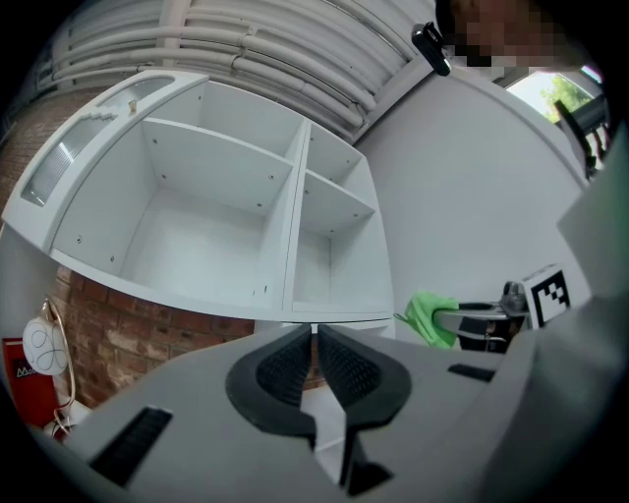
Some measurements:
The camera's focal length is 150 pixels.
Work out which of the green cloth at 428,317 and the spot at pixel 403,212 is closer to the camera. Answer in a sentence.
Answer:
The green cloth at 428,317 is closest.
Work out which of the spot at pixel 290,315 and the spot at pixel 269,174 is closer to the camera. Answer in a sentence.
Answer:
The spot at pixel 290,315 is closest.
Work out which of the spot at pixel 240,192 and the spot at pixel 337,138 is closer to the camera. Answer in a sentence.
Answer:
The spot at pixel 240,192 is closest.
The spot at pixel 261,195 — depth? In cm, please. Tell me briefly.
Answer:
Around 41.0 centimetres.
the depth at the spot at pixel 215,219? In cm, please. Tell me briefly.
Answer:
Looks like 41.3 centimetres.
